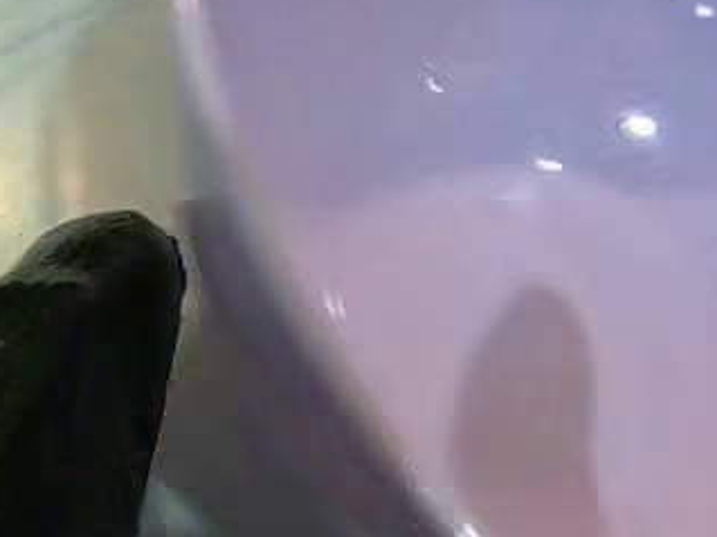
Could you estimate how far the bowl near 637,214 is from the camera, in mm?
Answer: It's about 160 mm away.
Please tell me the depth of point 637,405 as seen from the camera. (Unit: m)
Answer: 0.14 m.
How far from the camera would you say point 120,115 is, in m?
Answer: Around 0.14 m.
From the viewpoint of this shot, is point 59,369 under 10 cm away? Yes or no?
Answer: yes
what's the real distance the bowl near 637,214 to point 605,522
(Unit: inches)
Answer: 2 in or so.
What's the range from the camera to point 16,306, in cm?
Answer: 7 cm from the camera.
